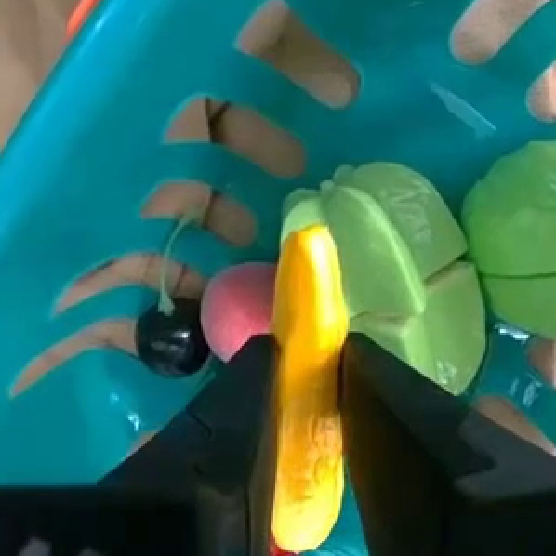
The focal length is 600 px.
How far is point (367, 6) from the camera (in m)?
0.16
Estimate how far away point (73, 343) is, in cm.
17.8
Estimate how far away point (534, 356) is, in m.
0.18
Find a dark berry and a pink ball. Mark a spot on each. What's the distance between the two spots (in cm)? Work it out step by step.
Dark berry: pixel (175, 339), depth ~ 18.1 cm
Pink ball: pixel (237, 307), depth ~ 16.6 cm
Gap across the image ~ 2.2 cm
Depth gap = 18.1 - 16.6 = 1.5 cm
Distance = sqrt(gap across the image**2 + depth gap**2) = sqrt(2.2**2 + 1.5**2) = 2.7 cm
